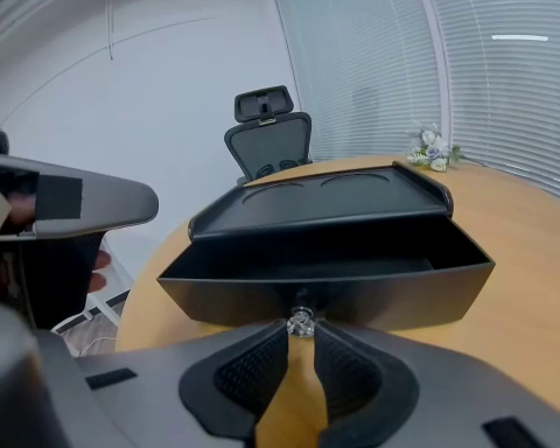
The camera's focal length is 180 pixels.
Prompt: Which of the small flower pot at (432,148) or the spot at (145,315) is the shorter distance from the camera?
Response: the spot at (145,315)

